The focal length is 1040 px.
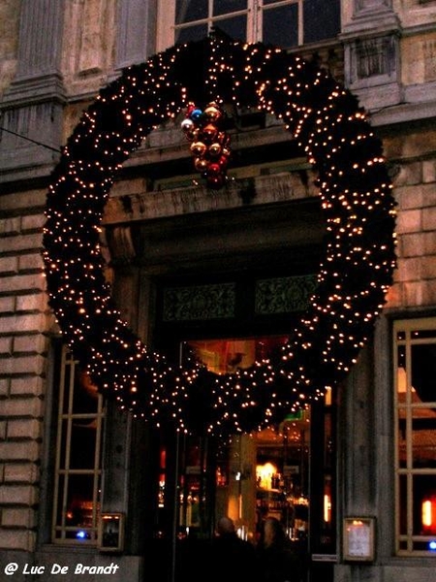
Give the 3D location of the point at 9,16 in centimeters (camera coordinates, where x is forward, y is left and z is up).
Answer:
(1544, 311, 407)

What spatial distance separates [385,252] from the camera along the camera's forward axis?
1073 cm

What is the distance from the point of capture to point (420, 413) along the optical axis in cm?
1148

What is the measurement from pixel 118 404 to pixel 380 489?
10.1 ft

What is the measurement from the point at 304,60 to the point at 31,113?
4.56 metres

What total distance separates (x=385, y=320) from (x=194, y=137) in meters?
3.10

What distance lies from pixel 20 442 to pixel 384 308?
16.8ft

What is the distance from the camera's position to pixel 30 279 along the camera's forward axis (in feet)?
45.6

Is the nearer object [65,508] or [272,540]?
[272,540]

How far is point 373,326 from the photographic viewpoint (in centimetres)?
1078

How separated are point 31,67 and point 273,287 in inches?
200

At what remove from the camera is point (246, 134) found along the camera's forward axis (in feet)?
42.1

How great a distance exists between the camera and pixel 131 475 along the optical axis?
41.9 feet

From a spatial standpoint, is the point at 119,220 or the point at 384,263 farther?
the point at 119,220

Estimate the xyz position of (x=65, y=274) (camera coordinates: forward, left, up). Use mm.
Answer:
(12320, 1812, 190)

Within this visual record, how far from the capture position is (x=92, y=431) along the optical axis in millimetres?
13484

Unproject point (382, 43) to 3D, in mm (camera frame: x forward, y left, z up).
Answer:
(12289, -1945, 2933)

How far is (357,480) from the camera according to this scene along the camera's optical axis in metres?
11.4

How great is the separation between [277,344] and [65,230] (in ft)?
9.79

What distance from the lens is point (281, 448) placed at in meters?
13.7

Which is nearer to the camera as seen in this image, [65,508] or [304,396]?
[304,396]
